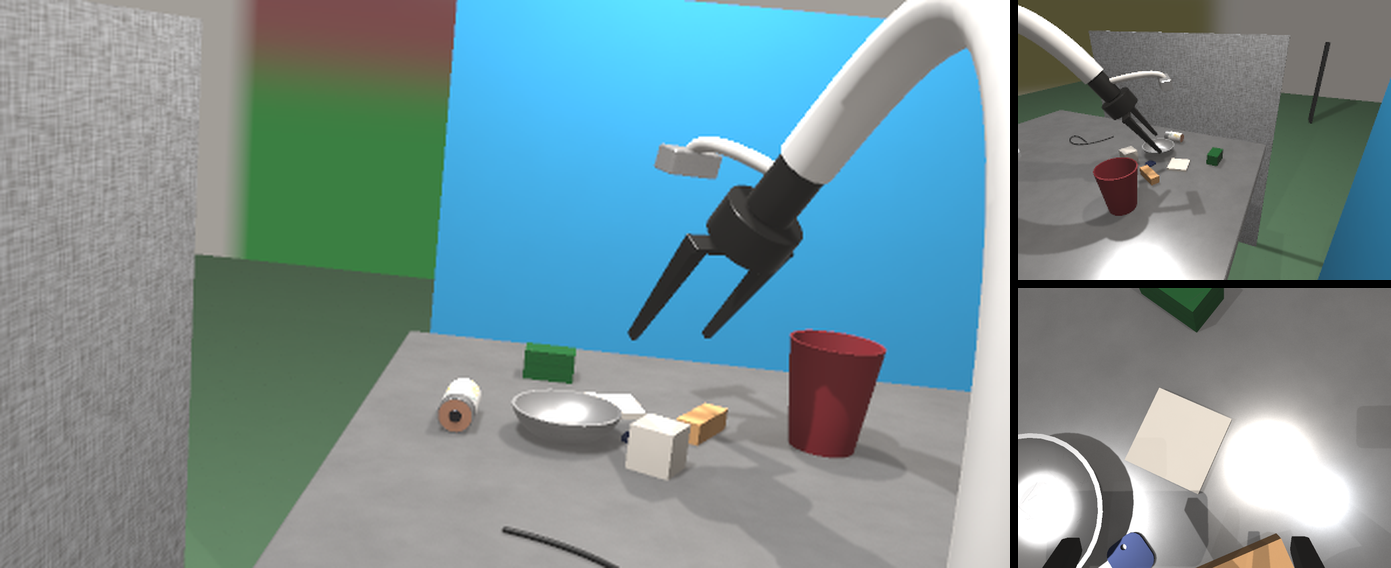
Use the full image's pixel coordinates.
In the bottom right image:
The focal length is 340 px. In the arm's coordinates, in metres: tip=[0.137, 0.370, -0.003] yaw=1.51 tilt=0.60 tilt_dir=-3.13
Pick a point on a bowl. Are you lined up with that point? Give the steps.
Bowl: pixel (1055, 500)
Going straight down, the gripper lands at: (1200, 519)
Error right in the image ≈ -0.101 m
Error up in the image ≈ 0.014 m
Image right, in the arm's axes = (cos(yaw), sin(yaw)) = (cos(1.51), sin(1.51)) = (0.061, 0.998)
Image up, in the arm's axes = (-sin(yaw), cos(yaw)) = (-0.998, 0.061)
Move = error right × image right + error up × image up = -0.101 × (0.061, 0.998) + 0.014 × (-0.998, 0.061) = (-0.020, -0.100) m
Goal = tip + move = (0.137, 0.370) + (-0.020, -0.100) = (0.117, 0.270) m
Length of the move = √((-0.020)² + (-0.100)²) = 0.102 m
Lined up (within 0.02 m)? 0.102 ≥ 0.02, so no
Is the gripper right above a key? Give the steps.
Key: pixel (1132, 553)
Going straight down, the gripper lands at: (1200, 519)
Error right in the image ≈ -0.046 m
Error up in the image ≈ -0.022 m
Image right, in the arm's axes = (cos(yaw), sin(yaw)) = (cos(1.51), sin(1.51)) = (0.061, 0.998)
Image up, in the arm's axes = (-sin(yaw), cos(yaw)) = (-0.998, 0.061)
Move = error right × image right + error up × image up = -0.046 × (0.061, 0.998) + (-0.022) × (-0.998, 0.061) = (0.019, -0.047) m
Goal = tip + move = (0.137, 0.370) + (0.019, -0.047) = (0.156, 0.323) m
Length of the move = √(0.019² + (-0.047)²) = 0.051 m
Lined up (within 0.02 m)? 0.051 ≥ 0.02, so no
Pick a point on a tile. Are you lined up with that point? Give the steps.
Tile: pixel (1178, 440)
Going straight down, the gripper lands at: (1200, 519)
Error right in the image ≈ -0.014 m
Error up in the image ≈ 0.053 m
Image right, in the arm's axes = (cos(yaw), sin(yaw)) = (cos(1.51), sin(1.51)) = (0.061, 0.998)
Image up, in the arm's axes = (-sin(yaw), cos(yaw)) = (-0.998, 0.061)
Move = error right × image right + error up × image up = -0.014 × (0.061, 0.998) + 0.053 × (-0.998, 0.061) = (-0.054, -0.011) m
Goal = tip + move = (0.137, 0.370) + (-0.054, -0.011) = (0.083, 0.359) m
Length of the move = √((-0.054)² + (-0.011)²) = 0.055 m
Lined up (within 0.02 m)? 0.055 ≥ 0.02, so no
